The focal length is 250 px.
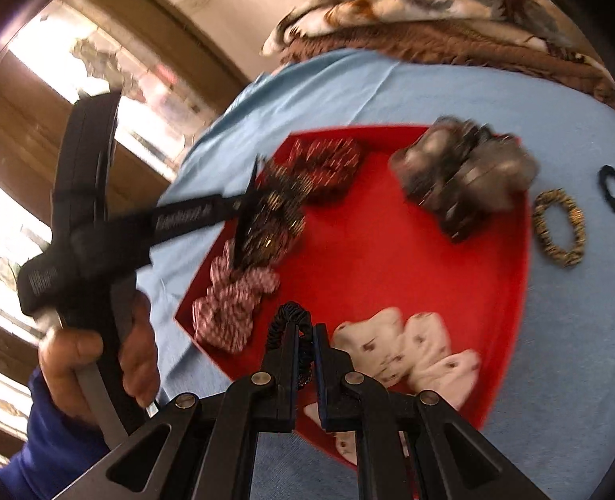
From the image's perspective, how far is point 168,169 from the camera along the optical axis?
2.661ft

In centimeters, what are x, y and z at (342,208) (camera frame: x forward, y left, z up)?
(20.2, -3.0, 3.5)

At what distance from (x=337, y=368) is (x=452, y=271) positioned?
99 mm

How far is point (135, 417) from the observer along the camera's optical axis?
0.09 metres

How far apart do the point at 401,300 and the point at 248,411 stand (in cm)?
11.2

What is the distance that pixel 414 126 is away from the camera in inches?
6.61

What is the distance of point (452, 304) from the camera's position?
0.404 feet

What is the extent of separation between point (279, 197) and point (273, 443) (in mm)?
176

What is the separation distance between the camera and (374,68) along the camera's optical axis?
0.33m

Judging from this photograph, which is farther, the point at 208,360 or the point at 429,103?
the point at 429,103

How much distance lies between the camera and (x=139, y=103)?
0.63 m

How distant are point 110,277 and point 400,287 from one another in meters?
0.16

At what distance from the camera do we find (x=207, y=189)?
0.38 metres

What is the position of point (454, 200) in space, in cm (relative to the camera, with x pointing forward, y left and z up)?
(10.8, -7.5, 2.7)

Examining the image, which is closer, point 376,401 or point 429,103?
point 376,401

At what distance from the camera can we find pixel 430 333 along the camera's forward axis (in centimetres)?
10.3

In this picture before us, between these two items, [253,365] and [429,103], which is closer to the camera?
[253,365]

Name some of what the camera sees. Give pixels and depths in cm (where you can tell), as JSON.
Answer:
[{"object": "white scrunchie", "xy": [409, 350], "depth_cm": 10.0}, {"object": "black coil hair tie", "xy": [292, 314]}, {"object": "checked scrunchie", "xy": [230, 306], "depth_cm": 16.8}]
